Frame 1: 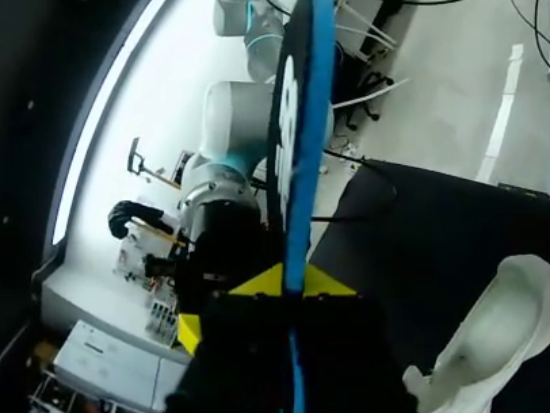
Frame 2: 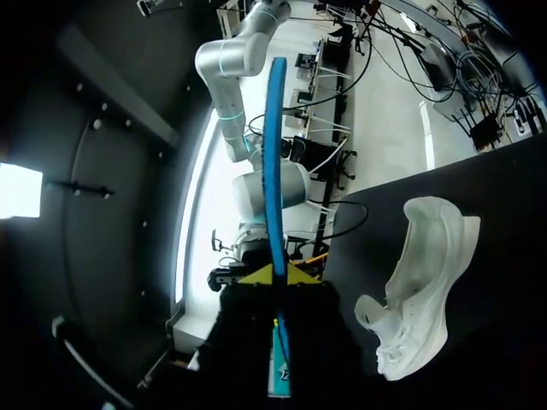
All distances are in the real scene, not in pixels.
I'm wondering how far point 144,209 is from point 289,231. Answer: 2.84 metres
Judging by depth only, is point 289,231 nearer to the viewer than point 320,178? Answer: no
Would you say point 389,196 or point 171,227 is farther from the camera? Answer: point 171,227
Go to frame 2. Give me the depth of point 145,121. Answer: 1.93 metres
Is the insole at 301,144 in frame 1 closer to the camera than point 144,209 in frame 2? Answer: yes
